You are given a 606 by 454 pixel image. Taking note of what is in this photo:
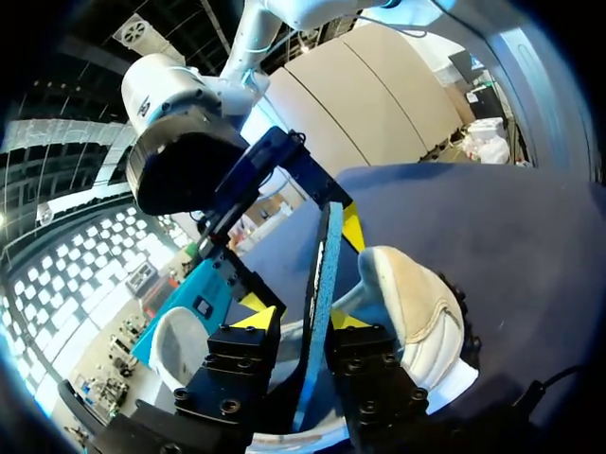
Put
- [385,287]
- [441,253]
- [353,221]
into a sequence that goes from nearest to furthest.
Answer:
[385,287], [353,221], [441,253]

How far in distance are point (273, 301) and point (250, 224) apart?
5.947 ft

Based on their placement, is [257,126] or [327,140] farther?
[327,140]

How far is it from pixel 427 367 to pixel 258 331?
79 mm

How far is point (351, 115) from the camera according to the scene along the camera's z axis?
6.085 feet

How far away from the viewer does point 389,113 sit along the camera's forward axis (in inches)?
72.53

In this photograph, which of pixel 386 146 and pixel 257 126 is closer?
pixel 257 126

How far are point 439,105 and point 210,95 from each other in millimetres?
2888

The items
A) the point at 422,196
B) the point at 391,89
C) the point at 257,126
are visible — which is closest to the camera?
the point at 422,196

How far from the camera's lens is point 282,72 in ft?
5.39

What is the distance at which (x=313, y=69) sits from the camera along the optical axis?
64.74 inches

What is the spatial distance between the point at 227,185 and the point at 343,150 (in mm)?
2091

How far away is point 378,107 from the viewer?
5.959ft

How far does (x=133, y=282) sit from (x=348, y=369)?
3417 millimetres

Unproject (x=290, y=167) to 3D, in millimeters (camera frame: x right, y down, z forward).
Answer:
(-8, -45, 137)

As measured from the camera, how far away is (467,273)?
0.14 m

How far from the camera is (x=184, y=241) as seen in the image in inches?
211.61

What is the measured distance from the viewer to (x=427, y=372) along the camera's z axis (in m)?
0.06

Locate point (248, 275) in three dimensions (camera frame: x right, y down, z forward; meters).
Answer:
(-0.045, 0.038, 0.164)

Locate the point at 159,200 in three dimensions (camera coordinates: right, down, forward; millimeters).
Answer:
(-87, -19, 99)

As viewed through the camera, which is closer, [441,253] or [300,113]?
[441,253]

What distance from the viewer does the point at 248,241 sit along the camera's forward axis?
6.045 feet

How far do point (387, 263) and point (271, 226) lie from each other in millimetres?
1701
